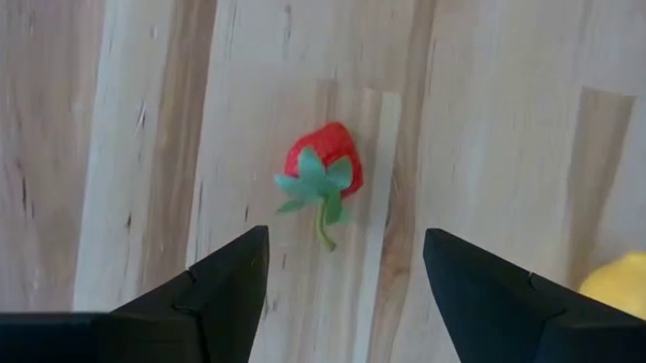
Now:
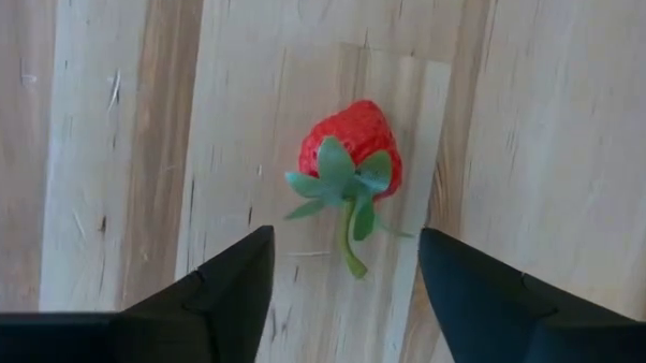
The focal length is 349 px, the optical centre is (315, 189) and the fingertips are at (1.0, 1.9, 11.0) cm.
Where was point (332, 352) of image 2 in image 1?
[313, 330]
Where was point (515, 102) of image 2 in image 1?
[453, 121]
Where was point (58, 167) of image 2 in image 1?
[94, 176]
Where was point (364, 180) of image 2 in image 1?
[333, 180]
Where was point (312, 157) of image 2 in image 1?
[295, 163]
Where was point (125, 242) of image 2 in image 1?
[146, 236]
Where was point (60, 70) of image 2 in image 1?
[100, 99]
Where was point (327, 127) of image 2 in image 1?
[306, 141]
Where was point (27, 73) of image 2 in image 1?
[75, 100]
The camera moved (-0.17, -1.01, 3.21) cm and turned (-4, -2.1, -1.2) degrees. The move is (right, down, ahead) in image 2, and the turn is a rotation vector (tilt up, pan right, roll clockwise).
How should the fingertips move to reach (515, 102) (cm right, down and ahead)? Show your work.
In image 1: (453, 121)
Lens distortion: small
Without the rotation = (453, 121) rotated by (4, 2.1, 1.2) degrees = (472, 97)
Parallax in x = 472 - 515 = -43 px
Pixels from centre = 472 - 315 = 157 px
Depth = (focal length * move right - pixels from centre * move ahead) / parallax = (349 * (-0.17) - 157 * 3.21) / (-43) = (-59.33 - 503.97) / (-43) = -563.3 / (-43) = 13.1 cm
Right of the camera = (x - centre x) * depth / focal length = (515 - 315) * 13.1 / 349 = 7.5 cm
Down from the camera = (y - centre y) * depth / focal length = (102 - 189) * 13.1 / 349 = -3.3 cm
Offset = (right, down, depth) - fingertips = (7.5, -3.3, 13.1) - (1.0, 1.9, 11.0) = (6.5, -5.2, 2.1) cm
Would closing now pinch that exact spot? no
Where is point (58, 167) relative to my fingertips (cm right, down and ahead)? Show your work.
In image 1: (94, 176)
Lens distortion: small
Without the rotation = (94, 176) rotated by (4, 2.1, 1.2) degrees = (111, 148)
Parallax in x = 111 - 58 = 53 px
Pixels from centre = 111 - 315 = -204 px
Depth = (focal length * move right - pixels from centre * move ahead) / parallax = (349 * (-0.17) - (-204) * 3.21) / 53 = (-59.33 - (-654.84)) / 53 = 595.51 / 53 = 11.2 cm
Right of the camera ~ -8.4 cm
Down from the camera ~ -0.7 cm
Offset = (right, down, depth) - fingertips = (-8.4, -0.7, 11.2) - (1.0, 1.9, 11.0) = (-9.4, -2.6, 0.2) cm
Would closing now pinch that exact spot? no
